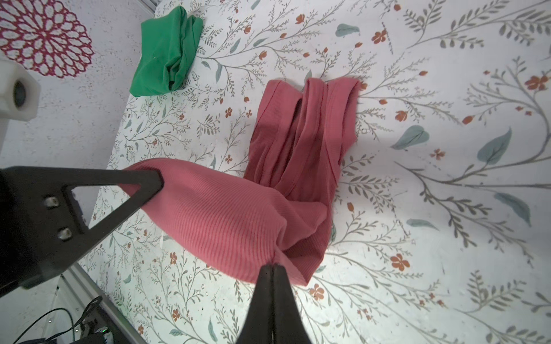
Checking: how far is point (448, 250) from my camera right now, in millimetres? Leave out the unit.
166
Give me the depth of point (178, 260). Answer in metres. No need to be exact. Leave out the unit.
0.32
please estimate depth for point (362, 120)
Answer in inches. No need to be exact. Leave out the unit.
9
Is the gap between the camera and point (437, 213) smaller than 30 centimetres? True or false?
True
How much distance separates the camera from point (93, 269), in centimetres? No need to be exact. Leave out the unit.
44
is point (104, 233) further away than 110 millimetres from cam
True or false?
True
